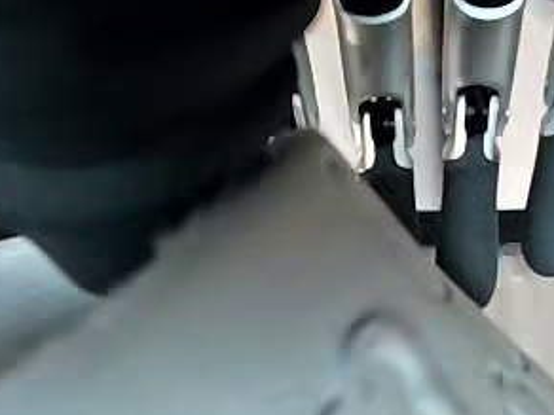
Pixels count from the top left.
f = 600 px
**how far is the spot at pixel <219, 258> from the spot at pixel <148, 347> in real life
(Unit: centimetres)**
1.5 centimetres

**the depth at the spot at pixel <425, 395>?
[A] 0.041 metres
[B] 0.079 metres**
[B]

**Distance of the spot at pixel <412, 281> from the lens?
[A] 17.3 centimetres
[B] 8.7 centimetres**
[B]

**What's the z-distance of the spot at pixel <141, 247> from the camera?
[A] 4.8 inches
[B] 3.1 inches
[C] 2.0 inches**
[B]

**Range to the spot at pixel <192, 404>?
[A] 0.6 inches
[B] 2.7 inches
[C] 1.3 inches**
[B]

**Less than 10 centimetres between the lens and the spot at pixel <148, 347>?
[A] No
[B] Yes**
[B]

